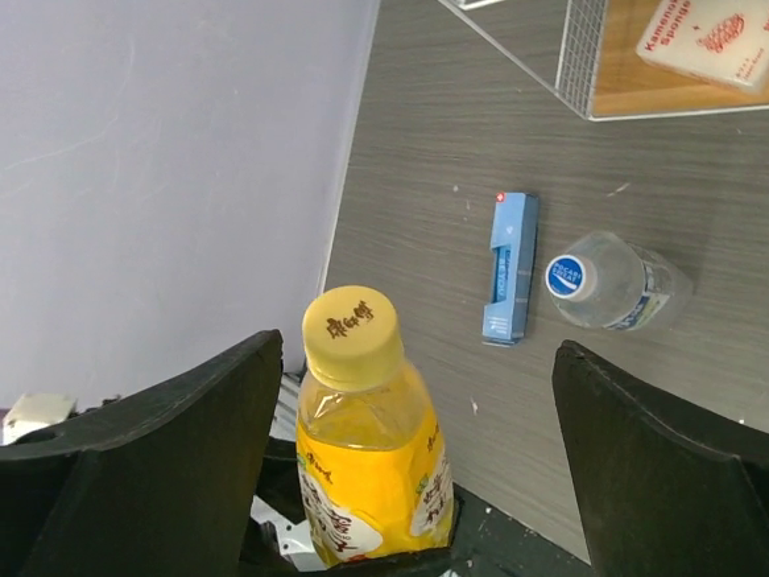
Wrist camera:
To drag the bottle at pixel 611,284 toward the middle of the image, which side of it do you hold, right or left?
left
Seen from the camera, to align the gripper with the bottle at pixel 611,284, should I move the bottle at pixel 611,284 right or left?
left
If you had to point to where the blue label at pixel 567,271 isn't, would you point left or right of centre?
left
